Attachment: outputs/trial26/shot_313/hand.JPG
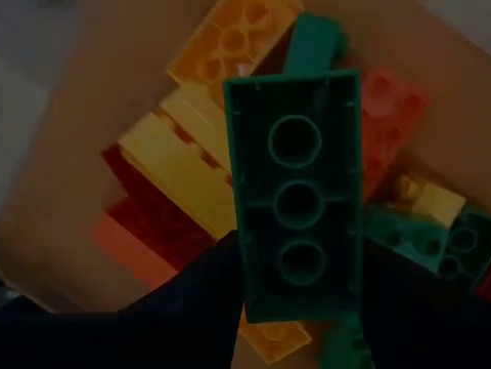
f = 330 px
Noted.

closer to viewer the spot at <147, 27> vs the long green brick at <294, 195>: The long green brick at <294, 195>
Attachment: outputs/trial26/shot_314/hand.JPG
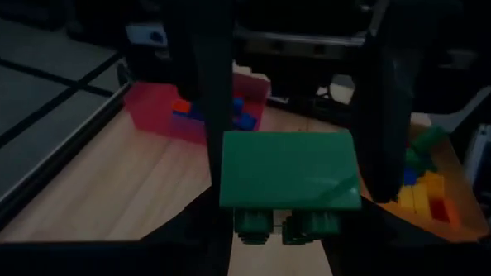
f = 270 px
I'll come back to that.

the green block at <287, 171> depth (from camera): 62 mm
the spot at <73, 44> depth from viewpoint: 2248 mm
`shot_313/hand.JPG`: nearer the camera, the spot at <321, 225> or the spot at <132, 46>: The spot at <321, 225>
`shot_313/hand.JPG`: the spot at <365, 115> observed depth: 151 mm
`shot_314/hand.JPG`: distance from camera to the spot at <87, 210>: 400 mm
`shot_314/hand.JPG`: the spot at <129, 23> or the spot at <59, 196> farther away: The spot at <59, 196>
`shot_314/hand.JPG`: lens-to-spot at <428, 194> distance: 462 mm
